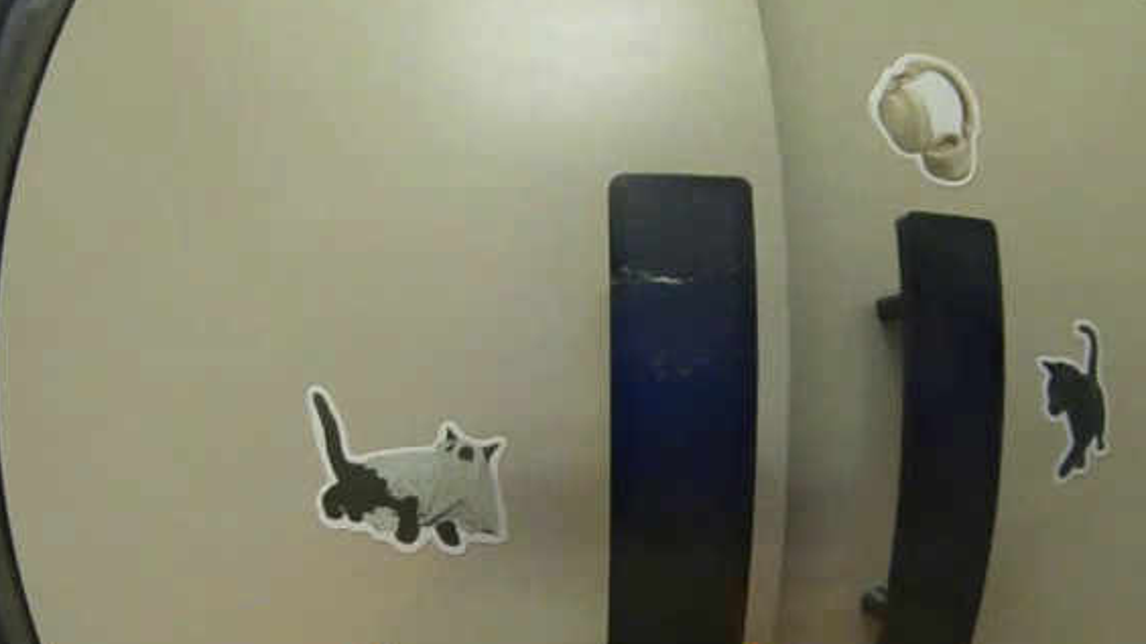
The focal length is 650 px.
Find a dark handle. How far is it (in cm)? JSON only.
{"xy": [685, 328], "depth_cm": 11.9}
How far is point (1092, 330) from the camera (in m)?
0.17
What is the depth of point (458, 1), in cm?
15.8
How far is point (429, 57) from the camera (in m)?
0.16
